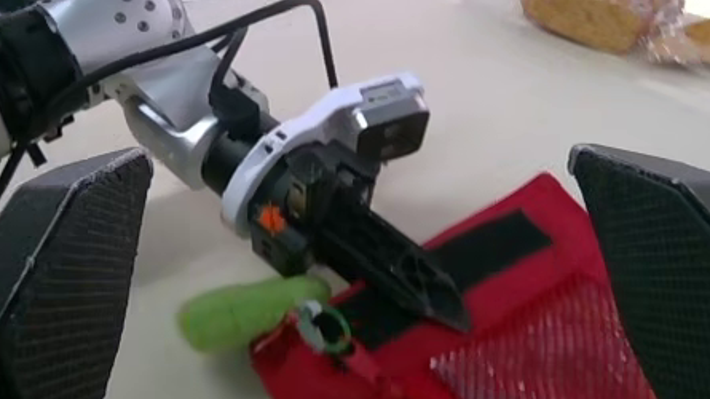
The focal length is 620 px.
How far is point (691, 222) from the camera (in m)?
0.071
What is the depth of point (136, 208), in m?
0.098
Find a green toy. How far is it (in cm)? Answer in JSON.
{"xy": [222, 318], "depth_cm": 26.8}
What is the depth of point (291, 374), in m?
0.258
